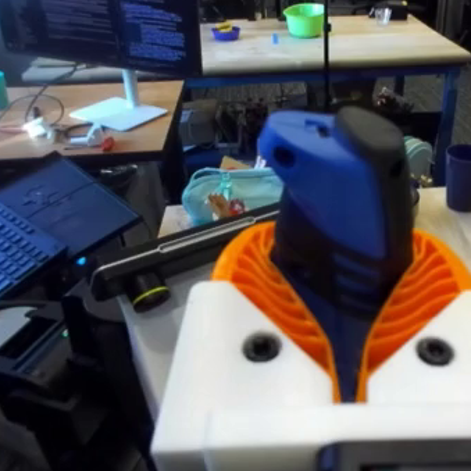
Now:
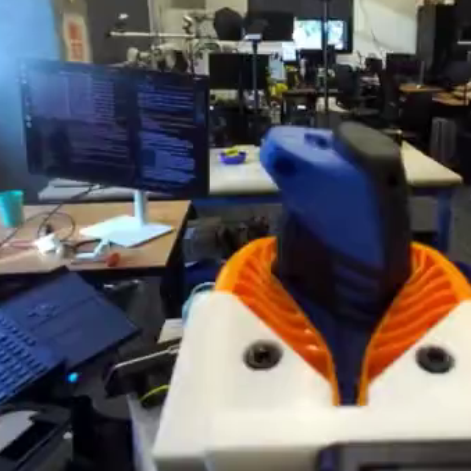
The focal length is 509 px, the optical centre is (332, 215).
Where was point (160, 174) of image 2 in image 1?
[148, 51]
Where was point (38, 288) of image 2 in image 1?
[31, 175]
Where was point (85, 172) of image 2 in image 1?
[66, 50]
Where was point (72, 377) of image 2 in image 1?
[81, 261]
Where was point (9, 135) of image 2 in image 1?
out of view
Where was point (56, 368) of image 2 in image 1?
[58, 256]
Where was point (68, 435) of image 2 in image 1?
[66, 333]
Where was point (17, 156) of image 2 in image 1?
out of view
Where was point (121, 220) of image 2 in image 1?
[112, 102]
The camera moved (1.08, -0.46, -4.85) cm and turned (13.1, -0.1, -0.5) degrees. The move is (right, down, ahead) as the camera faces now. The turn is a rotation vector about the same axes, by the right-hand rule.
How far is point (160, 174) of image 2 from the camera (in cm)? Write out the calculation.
Same point in image 1: (148, 51)
Lens distortion: small
Without the rotation = (148, 51) rotated by (-13.1, 0.1, 0.5) degrees = (158, 171)
Parallax in y = 171 - 174 = -3 px, too small to triangulate
Depth ≈ 156.7 cm
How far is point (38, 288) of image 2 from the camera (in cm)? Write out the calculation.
Same point in image 1: (31, 175)
Lens distortion: small
Without the rotation = (31, 175) rotated by (-13.1, 0.1, 0.5) degrees = (30, 289)
Parallax in x = 30 - 38 = -8 px, too small to triangulate
Depth ≈ 103.7 cm
